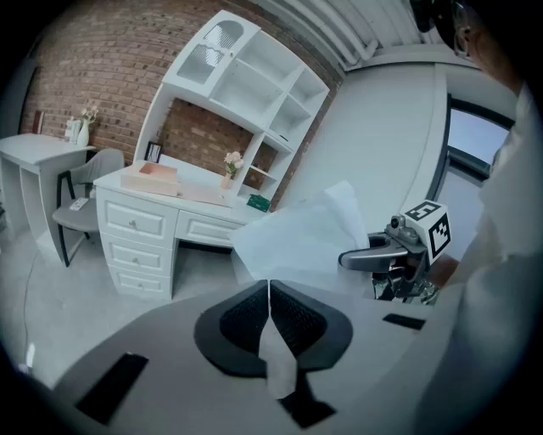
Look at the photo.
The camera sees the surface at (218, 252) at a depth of 1.45 m.
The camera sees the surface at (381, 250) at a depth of 0.16 m.
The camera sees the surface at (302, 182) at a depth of 1.30 m.
